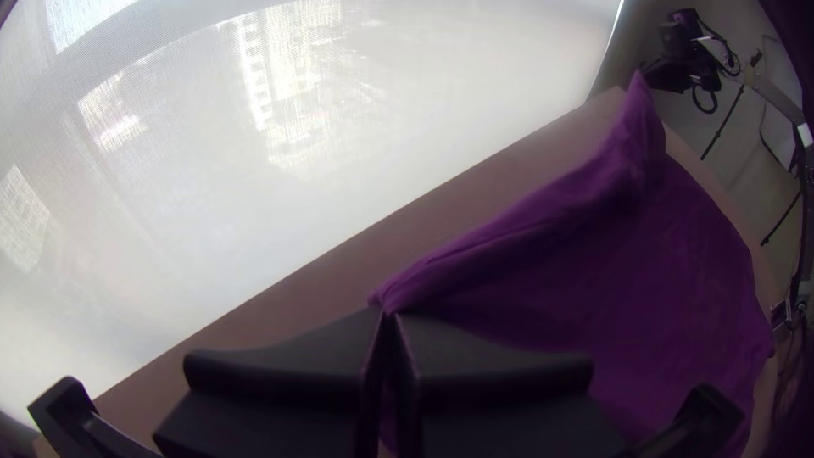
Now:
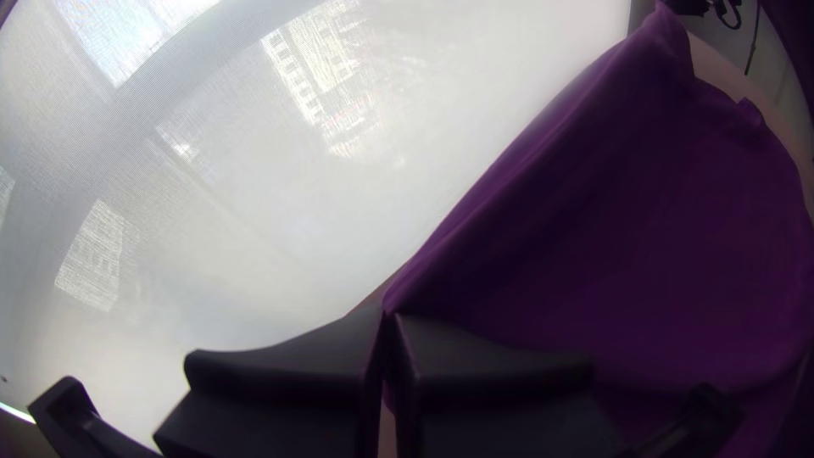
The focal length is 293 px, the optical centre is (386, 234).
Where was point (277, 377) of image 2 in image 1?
on the gripper
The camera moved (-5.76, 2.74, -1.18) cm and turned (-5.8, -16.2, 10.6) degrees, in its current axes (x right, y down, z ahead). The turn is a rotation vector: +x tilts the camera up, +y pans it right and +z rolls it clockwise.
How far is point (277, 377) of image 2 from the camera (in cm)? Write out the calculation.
Same point in image 1: it moves with the camera, so can't triangulate
Depth ≈ 3.9 cm
